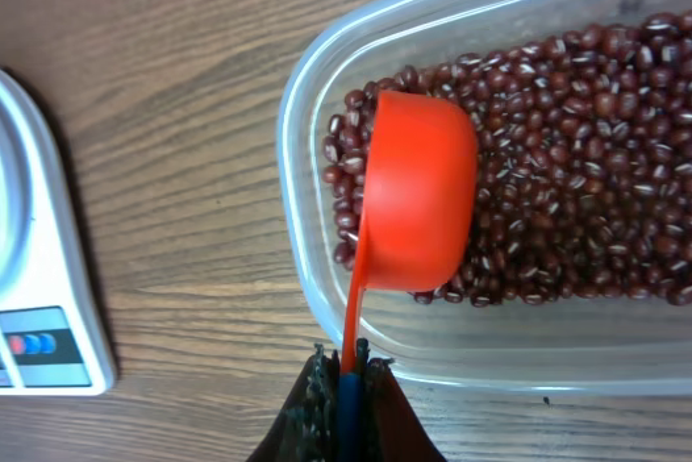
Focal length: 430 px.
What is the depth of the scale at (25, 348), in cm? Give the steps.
Actual span ≈ 19.5 cm
Edge pixels: (28, 95), (28, 394)
Span in the image = 394 - 95 = 299 px
Distance = focal length × actual span / span in the image = 430 × 19.5 / 299 = 28.0 cm
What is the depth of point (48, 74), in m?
0.26
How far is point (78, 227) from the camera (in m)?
0.27
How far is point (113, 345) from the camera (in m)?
0.27
